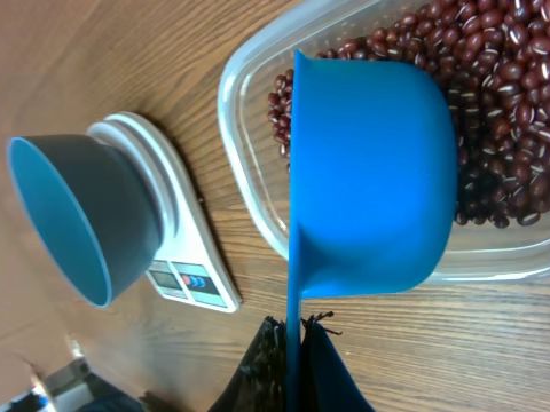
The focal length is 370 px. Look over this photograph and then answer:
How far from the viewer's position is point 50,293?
1.032 meters

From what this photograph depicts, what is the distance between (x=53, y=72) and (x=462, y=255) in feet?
1.700

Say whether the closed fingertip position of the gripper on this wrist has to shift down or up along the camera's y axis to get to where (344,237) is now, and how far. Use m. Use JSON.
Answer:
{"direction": "up", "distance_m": 0.026}

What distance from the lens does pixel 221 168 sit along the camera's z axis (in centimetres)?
32.5

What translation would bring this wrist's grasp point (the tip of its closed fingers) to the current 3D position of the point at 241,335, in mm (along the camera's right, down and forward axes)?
(-44, 111, 324)

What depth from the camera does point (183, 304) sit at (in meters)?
0.488

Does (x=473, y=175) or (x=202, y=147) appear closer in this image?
(x=473, y=175)

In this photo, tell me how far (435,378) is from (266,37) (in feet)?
0.809

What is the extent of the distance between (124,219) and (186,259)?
94 millimetres

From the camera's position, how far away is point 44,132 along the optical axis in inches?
22.93

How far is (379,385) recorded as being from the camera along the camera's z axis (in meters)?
0.297

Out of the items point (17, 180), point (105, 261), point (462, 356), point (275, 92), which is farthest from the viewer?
point (17, 180)

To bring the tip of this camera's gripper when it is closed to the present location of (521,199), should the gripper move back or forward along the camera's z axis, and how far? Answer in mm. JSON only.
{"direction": "forward", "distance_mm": 33}

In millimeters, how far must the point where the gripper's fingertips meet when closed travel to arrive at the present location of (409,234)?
41

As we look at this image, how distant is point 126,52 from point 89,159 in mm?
116

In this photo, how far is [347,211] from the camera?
0.097m

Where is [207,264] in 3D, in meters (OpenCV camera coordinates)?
(-0.063, 0.057, 0.363)

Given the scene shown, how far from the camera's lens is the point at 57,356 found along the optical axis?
104.6cm

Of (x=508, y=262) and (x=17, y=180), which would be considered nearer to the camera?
(x=508, y=262)

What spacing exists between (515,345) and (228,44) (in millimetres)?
268

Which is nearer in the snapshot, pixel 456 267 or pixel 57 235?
pixel 456 267

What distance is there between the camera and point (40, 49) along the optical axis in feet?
1.566

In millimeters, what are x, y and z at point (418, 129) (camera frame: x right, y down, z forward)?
(40, -21, 99)

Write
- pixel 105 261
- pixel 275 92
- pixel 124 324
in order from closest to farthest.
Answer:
pixel 275 92 < pixel 105 261 < pixel 124 324

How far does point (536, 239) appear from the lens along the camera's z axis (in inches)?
4.79

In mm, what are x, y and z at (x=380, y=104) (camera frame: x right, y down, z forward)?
(30, -28, 102)

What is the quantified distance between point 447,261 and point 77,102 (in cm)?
47.0
